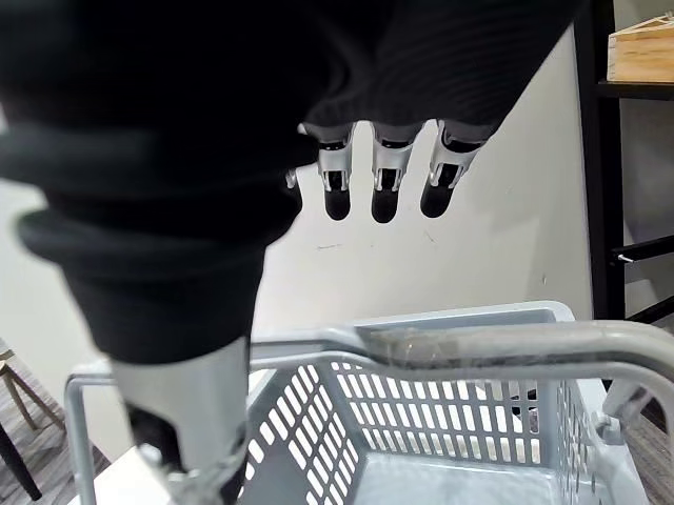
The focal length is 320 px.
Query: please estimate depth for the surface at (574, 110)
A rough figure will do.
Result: 20 inches.
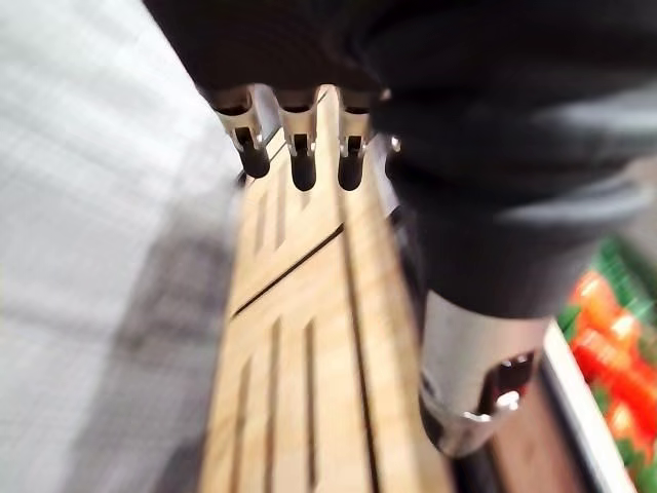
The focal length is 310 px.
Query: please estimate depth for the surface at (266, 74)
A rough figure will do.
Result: 3 inches.
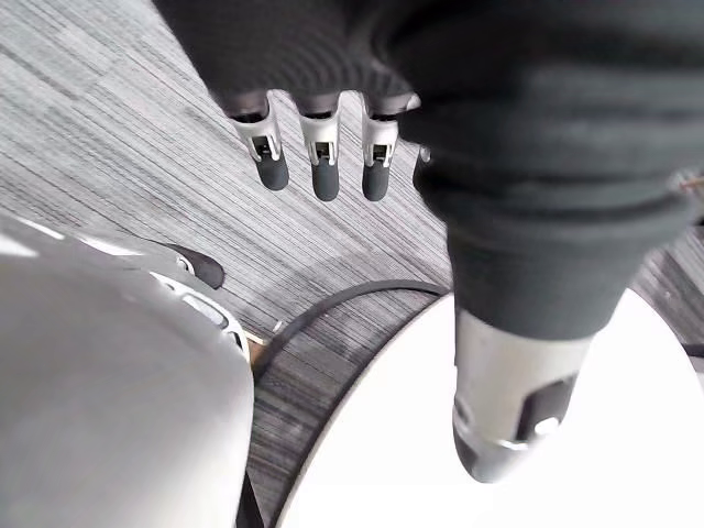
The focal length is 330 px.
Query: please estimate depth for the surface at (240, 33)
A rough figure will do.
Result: 3 inches.
